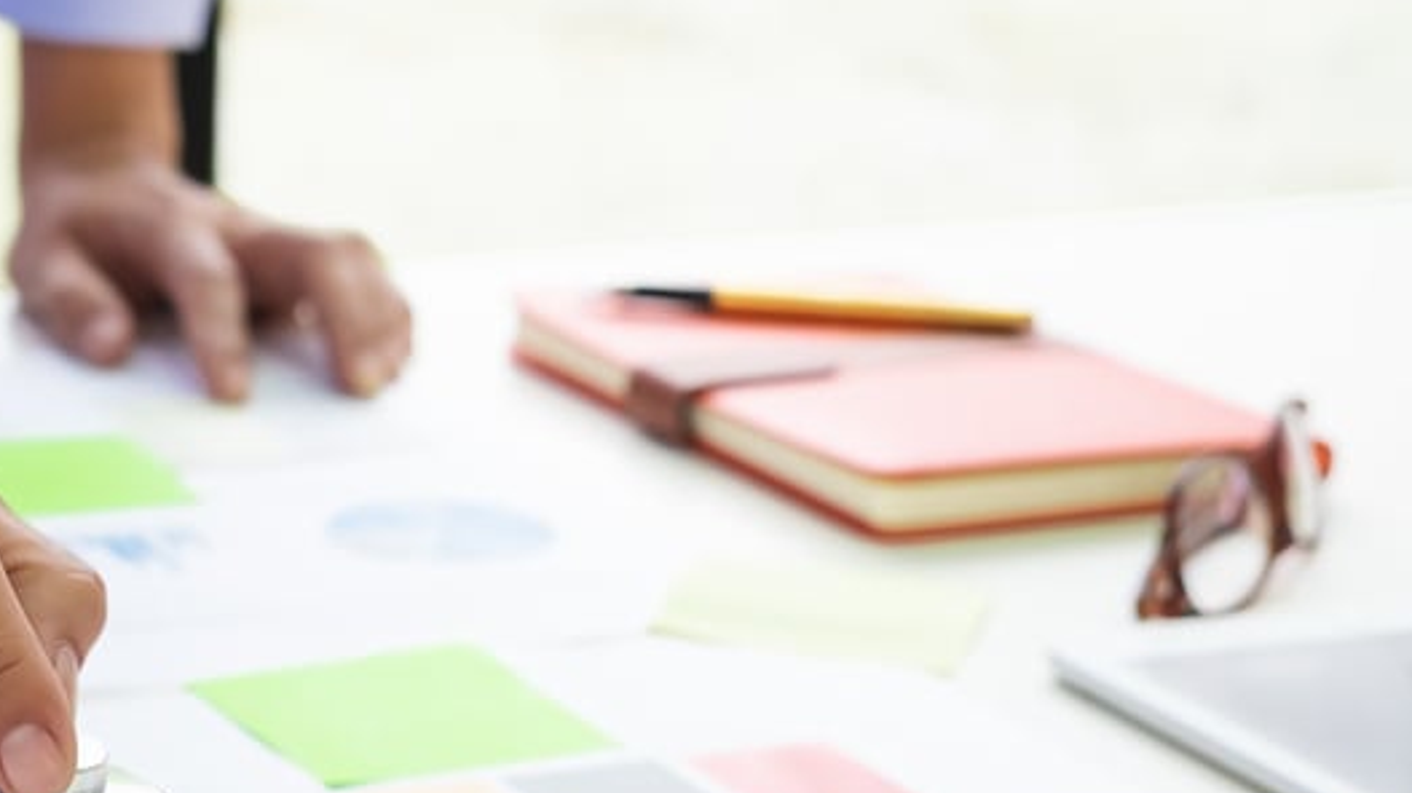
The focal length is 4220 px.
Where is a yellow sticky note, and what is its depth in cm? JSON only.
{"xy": [826, 612], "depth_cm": 93.5}
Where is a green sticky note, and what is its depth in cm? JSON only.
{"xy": [400, 713], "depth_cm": 87.7}
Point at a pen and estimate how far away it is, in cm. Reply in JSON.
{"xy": [831, 306], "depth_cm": 112.3}
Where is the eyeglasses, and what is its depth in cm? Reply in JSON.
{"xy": [1236, 521], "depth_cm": 97.7}
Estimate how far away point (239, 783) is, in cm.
84.2
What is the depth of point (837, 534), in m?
0.998
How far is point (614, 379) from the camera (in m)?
1.085
